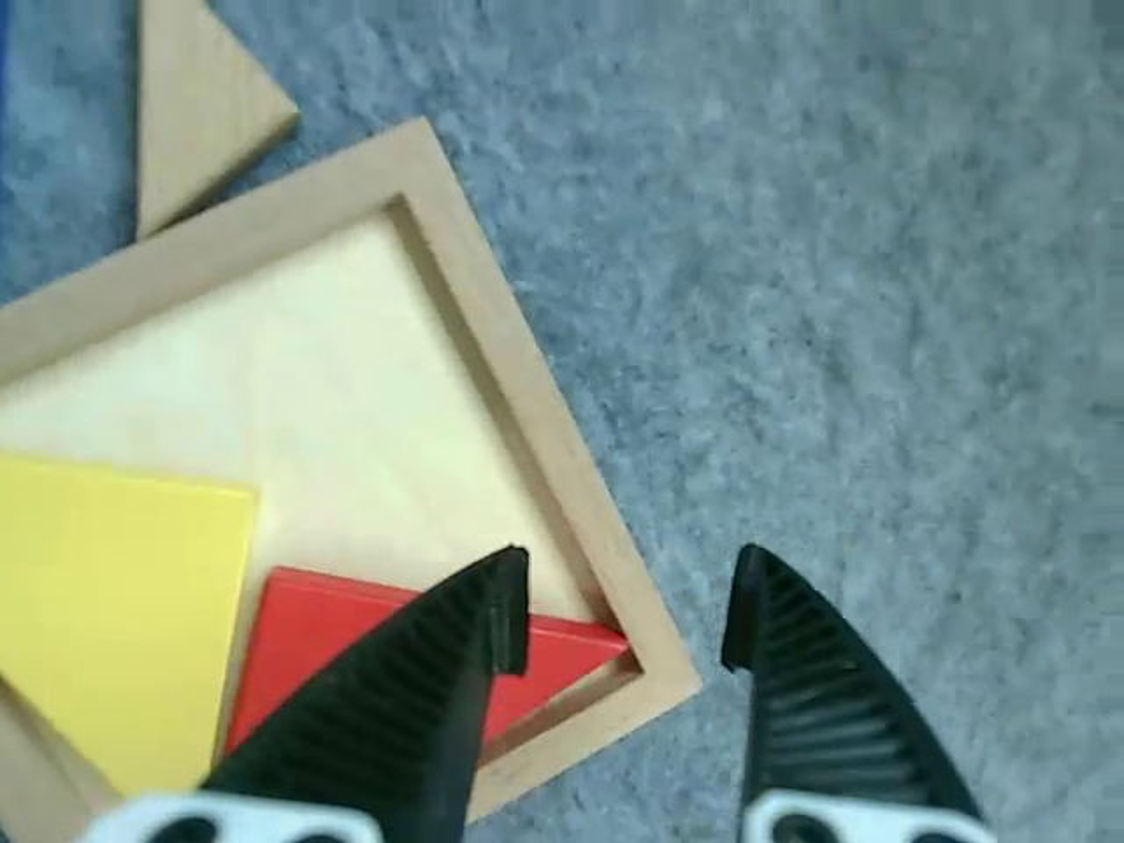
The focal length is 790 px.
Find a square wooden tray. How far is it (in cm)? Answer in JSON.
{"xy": [318, 343], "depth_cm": 14.0}
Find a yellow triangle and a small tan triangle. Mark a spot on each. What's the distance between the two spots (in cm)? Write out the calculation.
Yellow triangle: pixel (123, 566), depth ≈ 13.3 cm
Small tan triangle: pixel (213, 109), depth ≈ 12.8 cm
Difference across the image ≈ 7.7 cm
Depth difference = 13.3 - 12.8 = 0.5 cm
Total distance = sqrt(difference across the image^2 + depth difference^2) = sqrt(7.7^2 + 0.5^2) = 7.7 cm
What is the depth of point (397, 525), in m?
0.15
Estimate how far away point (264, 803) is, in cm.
7.4
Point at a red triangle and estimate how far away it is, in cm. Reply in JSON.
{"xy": [309, 613], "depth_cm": 14.0}
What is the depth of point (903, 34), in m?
0.16
